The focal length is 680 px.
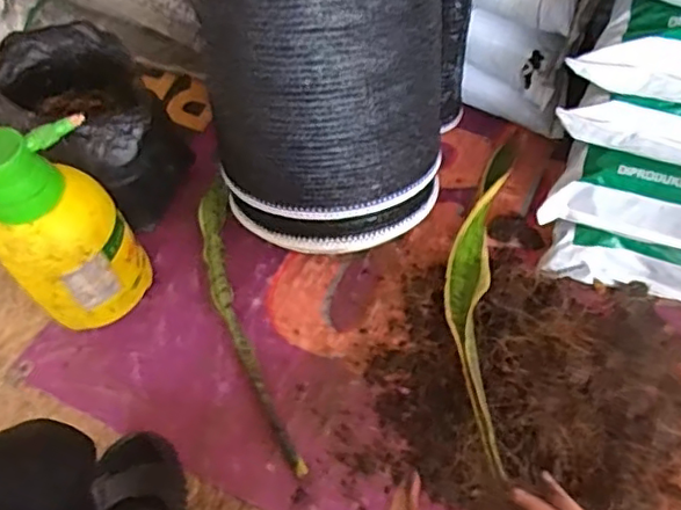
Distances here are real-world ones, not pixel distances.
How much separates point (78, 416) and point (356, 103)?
46.2cm

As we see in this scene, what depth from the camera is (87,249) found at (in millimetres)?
714

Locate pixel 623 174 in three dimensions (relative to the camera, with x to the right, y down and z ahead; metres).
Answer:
(0.305, -0.087, 0.727)

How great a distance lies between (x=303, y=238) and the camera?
0.767m

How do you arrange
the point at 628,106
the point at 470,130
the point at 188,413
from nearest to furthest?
the point at 628,106 < the point at 188,413 < the point at 470,130

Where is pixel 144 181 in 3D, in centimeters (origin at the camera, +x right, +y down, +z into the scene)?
(-23.8, -8.9, 84.0)

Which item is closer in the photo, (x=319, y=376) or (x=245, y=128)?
(x=245, y=128)

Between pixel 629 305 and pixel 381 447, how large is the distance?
12.86 inches

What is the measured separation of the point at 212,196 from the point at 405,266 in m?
0.265

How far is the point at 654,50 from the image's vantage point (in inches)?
24.89

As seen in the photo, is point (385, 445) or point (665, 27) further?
point (385, 445)

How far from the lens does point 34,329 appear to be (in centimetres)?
83.0

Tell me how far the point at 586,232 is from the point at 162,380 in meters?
0.519

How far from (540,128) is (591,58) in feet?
0.853

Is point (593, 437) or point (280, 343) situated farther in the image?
point (280, 343)

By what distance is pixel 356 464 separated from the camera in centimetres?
72.4

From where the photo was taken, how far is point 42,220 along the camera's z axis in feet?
2.227

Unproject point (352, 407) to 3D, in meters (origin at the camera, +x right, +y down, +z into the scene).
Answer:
(0.013, 0.169, 0.758)

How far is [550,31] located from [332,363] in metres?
0.464

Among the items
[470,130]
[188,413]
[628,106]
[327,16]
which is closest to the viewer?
[327,16]

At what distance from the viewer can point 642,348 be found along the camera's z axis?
2.425ft

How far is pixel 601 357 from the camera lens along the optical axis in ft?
2.391

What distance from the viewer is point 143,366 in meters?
0.796
